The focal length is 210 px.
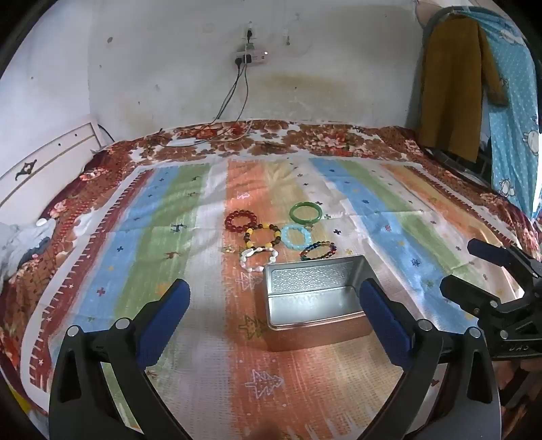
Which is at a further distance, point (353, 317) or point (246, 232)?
point (246, 232)

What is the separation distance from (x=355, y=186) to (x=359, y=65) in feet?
2.995

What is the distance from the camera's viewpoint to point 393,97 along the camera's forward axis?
1.035 m

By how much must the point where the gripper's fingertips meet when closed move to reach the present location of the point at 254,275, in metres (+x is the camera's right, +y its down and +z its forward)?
(-0.032, 0.050, 0.203)

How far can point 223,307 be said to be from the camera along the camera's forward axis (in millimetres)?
273

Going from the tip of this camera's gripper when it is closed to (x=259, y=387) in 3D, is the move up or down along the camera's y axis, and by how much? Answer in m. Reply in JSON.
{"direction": "down", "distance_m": 0.150}

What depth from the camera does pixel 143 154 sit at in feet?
2.649

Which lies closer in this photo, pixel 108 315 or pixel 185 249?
pixel 108 315

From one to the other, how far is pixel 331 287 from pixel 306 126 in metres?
0.968

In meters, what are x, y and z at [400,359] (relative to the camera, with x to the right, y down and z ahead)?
(0.048, 0.052, 0.056)

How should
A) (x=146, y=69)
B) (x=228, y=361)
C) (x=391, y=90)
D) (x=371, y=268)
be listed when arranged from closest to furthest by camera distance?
(x=228, y=361)
(x=371, y=268)
(x=146, y=69)
(x=391, y=90)

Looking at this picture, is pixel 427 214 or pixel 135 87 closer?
pixel 427 214

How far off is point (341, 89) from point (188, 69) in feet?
2.842

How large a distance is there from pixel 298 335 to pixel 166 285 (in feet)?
0.725

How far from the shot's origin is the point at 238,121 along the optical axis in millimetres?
1022

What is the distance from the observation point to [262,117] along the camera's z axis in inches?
41.03

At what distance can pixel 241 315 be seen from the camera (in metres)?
0.266

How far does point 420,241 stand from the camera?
0.408 m

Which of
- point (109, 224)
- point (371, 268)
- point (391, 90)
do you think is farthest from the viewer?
point (391, 90)

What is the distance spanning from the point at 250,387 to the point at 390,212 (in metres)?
0.519

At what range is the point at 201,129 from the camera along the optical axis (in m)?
0.971

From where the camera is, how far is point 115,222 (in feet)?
1.388

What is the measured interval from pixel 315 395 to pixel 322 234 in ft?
1.015

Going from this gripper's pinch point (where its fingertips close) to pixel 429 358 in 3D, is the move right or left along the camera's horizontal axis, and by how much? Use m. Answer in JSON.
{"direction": "right", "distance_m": 0.053}

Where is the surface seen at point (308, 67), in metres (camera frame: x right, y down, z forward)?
(0.183, -0.853, 0.898)

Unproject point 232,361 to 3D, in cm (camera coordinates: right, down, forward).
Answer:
(-5.1, 16.7, 20.7)

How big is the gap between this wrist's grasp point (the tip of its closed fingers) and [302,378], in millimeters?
161
